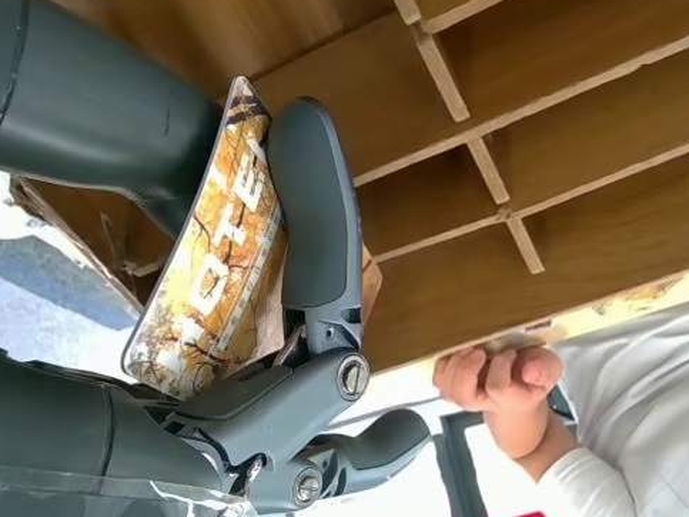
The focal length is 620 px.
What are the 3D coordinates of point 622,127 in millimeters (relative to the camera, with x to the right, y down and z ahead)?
(68, -32, 156)

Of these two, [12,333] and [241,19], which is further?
[12,333]

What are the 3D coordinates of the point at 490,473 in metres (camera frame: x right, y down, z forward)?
(0.878, 1.309, 3.787)

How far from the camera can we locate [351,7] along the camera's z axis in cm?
17.5

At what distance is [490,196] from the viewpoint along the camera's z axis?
0.163 metres

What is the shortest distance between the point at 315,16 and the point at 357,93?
30 mm

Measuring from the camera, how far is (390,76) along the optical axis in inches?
6.44

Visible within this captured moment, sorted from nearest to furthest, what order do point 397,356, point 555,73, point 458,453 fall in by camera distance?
point 555,73 → point 397,356 → point 458,453

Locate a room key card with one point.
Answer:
[218,247]

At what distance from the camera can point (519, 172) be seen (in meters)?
0.163

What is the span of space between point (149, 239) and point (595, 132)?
4.83 inches

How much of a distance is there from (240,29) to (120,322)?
77.24 inches

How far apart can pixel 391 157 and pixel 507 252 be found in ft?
0.178

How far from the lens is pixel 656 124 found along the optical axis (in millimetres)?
153

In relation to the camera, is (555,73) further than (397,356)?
No

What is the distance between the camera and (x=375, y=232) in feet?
0.567

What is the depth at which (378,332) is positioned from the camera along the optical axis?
0.627ft

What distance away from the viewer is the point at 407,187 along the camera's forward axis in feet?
0.575
